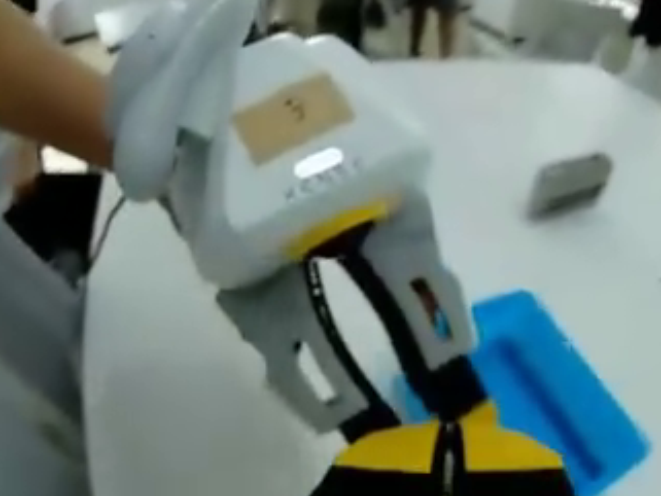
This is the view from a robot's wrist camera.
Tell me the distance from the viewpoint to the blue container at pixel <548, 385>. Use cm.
Around 31.2 cm.
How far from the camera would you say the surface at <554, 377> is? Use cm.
30.4 cm or so.
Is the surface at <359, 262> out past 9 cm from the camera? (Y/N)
Y
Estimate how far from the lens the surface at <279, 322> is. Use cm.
About 15.7 cm from the camera.
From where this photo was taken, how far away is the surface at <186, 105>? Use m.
Maybe 0.096 m.
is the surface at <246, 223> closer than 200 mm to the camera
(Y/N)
Y
